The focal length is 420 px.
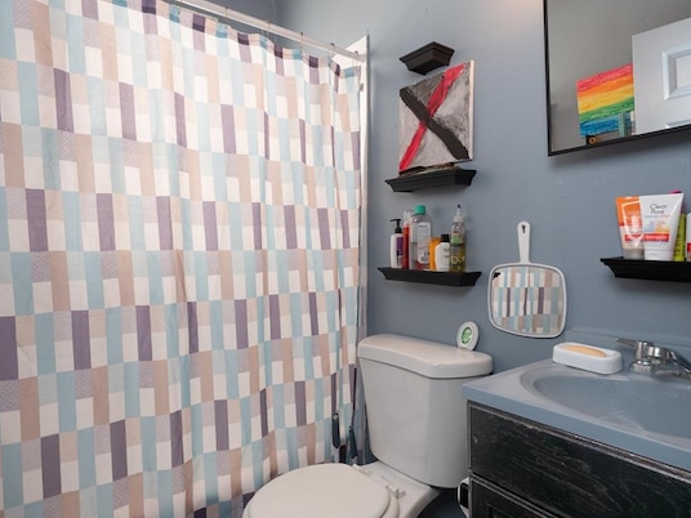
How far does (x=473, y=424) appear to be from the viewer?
0.95 meters

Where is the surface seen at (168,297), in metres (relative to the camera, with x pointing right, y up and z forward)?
(-0.55, -0.12, 1.30)

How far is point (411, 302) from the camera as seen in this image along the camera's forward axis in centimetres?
165

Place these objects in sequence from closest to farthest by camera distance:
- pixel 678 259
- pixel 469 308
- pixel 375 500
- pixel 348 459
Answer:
pixel 678 259
pixel 375 500
pixel 469 308
pixel 348 459

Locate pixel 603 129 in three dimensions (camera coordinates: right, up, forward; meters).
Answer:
(0.66, 0.33, 1.08)

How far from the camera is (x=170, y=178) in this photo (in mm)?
1298

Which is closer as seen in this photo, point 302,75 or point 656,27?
point 656,27

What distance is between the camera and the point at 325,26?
2037 mm

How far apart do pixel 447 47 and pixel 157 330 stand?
1370 millimetres

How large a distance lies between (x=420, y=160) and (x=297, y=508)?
1.21 meters

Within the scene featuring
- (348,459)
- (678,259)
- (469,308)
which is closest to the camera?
(678,259)

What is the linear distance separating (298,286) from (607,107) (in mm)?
1113

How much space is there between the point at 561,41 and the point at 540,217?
1.59ft

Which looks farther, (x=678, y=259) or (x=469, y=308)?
(x=469, y=308)

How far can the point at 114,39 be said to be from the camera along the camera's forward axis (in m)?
1.21

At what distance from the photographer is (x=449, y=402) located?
50.7 inches

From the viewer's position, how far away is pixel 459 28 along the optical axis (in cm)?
145

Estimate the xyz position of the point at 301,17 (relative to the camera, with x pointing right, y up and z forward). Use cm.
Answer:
(-24, 129, 222)

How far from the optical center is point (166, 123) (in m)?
1.30

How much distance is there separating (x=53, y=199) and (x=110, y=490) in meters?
0.85

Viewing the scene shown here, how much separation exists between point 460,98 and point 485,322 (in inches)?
30.2

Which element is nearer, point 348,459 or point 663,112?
point 663,112

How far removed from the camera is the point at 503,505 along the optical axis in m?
0.89
